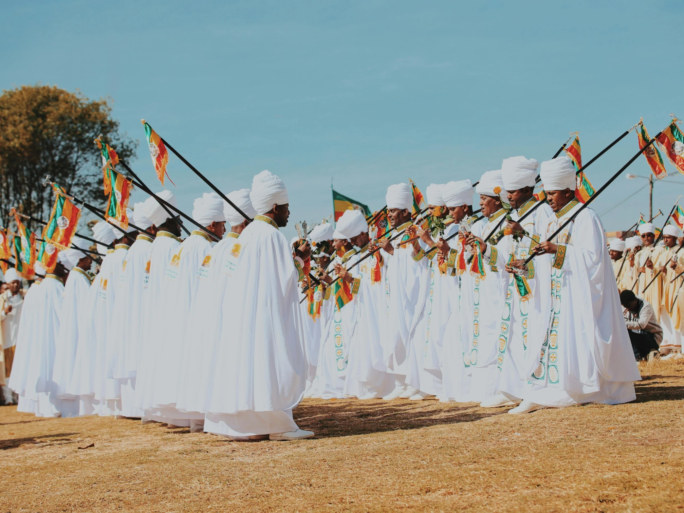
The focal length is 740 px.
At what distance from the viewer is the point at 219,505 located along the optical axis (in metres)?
4.37

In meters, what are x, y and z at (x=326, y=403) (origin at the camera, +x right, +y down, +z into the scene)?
(-0.21, 2.08, 10.42)

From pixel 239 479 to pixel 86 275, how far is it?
8.15 meters

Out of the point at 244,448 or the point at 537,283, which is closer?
the point at 244,448

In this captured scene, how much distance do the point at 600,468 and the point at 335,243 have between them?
786 centimetres

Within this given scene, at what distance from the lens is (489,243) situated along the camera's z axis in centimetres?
824

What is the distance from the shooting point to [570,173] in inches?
291

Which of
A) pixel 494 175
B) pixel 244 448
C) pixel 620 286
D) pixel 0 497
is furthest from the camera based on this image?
pixel 620 286

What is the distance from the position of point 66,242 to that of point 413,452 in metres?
7.49

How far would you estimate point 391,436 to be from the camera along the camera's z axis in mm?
6414

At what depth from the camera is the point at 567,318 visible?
7054 mm

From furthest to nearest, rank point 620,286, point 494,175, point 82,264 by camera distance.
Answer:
point 620,286
point 82,264
point 494,175

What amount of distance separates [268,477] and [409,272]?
559cm

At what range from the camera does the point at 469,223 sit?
901 centimetres

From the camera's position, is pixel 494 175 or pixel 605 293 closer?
pixel 605 293

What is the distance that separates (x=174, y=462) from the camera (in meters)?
5.79

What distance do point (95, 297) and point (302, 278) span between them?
15.8 feet

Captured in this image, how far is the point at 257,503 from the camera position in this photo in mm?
4325

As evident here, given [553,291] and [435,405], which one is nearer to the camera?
[553,291]

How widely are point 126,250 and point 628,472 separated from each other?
7772mm

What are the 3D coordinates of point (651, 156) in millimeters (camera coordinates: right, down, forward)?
(3465, -1121, 8217)

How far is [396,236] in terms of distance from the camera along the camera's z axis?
34.0 feet

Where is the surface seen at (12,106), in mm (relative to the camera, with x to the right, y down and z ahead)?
(-11489, -5215, 25815)
